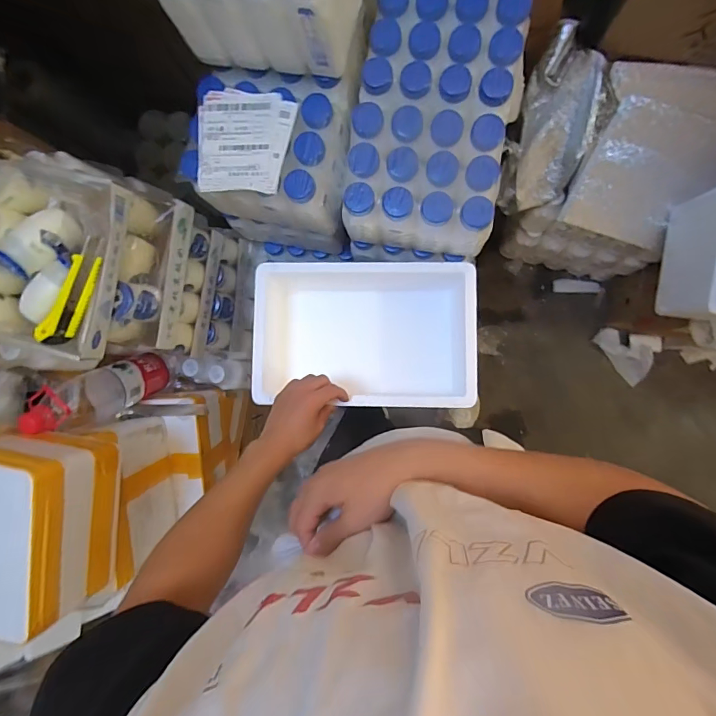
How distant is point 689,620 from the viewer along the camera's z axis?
0.207m

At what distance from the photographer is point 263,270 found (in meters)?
0.662

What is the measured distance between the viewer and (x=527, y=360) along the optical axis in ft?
4.501

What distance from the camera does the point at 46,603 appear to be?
53.1cm

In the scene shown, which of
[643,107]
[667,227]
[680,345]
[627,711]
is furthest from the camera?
[680,345]

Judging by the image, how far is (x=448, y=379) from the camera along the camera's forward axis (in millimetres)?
757

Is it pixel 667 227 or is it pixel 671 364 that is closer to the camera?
pixel 667 227

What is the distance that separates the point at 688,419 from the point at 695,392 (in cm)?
8.0

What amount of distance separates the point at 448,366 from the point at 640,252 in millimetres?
588

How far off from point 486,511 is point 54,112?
5.085 feet

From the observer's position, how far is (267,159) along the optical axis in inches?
21.35

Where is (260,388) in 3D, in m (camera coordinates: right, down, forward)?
(-0.152, 0.047, 0.654)

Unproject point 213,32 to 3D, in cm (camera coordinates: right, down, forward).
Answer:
(-16.9, -38.0, 49.3)

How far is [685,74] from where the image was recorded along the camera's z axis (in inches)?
29.11

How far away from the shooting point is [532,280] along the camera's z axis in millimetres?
1329

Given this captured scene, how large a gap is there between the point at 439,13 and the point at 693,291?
0.649 metres

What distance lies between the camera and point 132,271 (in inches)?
24.95

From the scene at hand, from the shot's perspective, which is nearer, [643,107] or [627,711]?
[627,711]

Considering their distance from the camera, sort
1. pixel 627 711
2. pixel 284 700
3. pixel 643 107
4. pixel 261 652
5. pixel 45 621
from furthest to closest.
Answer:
1. pixel 643 107
2. pixel 45 621
3. pixel 261 652
4. pixel 284 700
5. pixel 627 711

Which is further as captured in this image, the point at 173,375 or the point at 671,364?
the point at 671,364

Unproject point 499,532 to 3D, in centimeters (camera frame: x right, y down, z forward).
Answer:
(9.2, 11.3, 27.3)

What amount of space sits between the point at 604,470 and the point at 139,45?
1.606m

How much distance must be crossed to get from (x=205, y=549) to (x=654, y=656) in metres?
0.365
